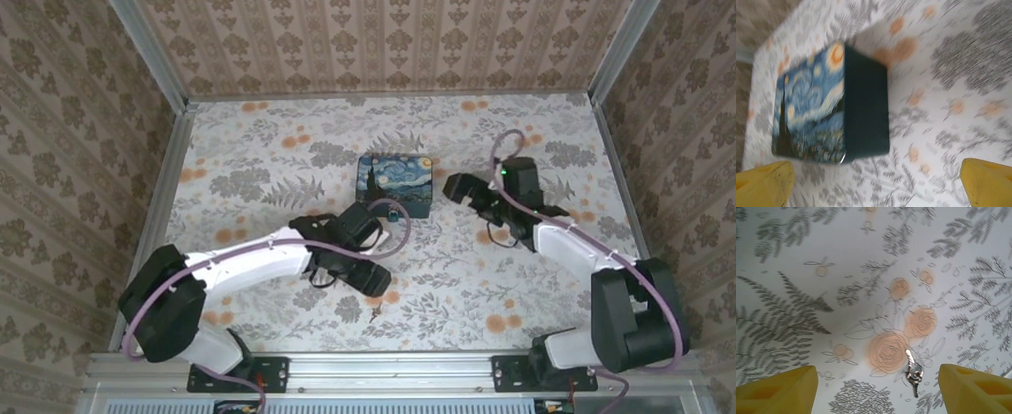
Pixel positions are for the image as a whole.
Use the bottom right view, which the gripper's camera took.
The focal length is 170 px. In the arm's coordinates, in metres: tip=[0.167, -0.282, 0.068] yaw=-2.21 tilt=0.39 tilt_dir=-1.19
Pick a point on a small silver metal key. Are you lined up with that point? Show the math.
Small silver metal key: pixel (913, 373)
Spot straight below the gripper: (864, 343)
Error right in the image: about 0.046 m
Error up in the image: about -0.035 m
Image right, in the arm's axes = (cos(yaw), sin(yaw)) = (cos(-2.21), sin(-2.21)) = (-0.597, -0.803)
Image up, in the arm's axes = (-sin(yaw), cos(yaw)) = (0.803, -0.597)
Move = error right * image right + error up * image up = 0.046 * (-0.597, -0.803) + (-0.035) * (0.803, -0.597) = (-0.056, -0.016) m
New position = tip + move = (0.167, -0.282) + (-0.056, -0.016) = (0.111, -0.298) m
Distance to move = sqrt((-0.056)^2 + (-0.016)^2) = 0.058 m
Lined up (within 0.02 m)? 0.058 >= 0.02, so no
